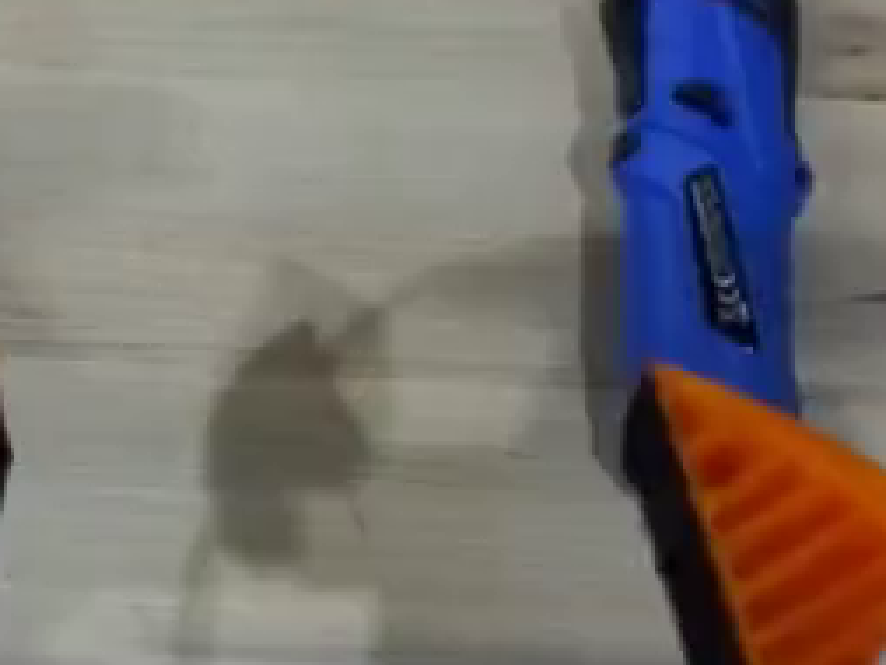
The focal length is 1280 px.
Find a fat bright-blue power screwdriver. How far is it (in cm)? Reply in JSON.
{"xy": [705, 78], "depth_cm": 35.3}
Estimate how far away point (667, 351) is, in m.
0.350
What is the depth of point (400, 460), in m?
0.395
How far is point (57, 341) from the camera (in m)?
0.403
